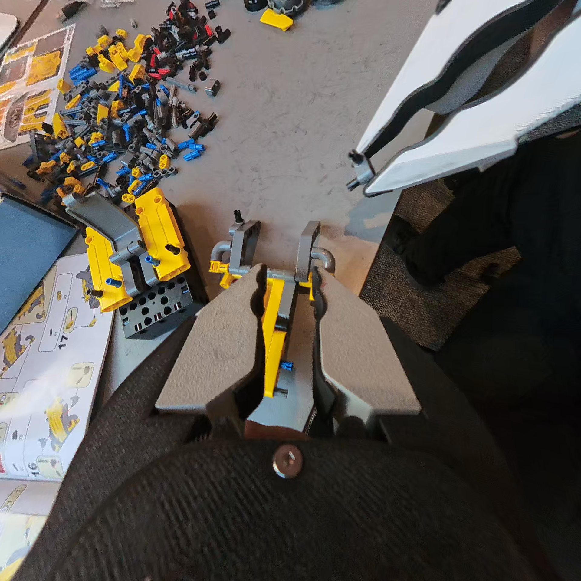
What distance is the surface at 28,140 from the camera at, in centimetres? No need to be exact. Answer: 29 centimetres.
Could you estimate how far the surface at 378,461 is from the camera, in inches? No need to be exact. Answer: 2 inches.
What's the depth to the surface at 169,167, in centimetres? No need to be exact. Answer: 23 centimetres.
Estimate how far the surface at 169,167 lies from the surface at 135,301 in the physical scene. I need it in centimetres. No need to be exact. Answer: 13 centimetres.
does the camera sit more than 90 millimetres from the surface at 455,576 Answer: No.
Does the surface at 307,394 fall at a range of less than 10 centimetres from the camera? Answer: No.
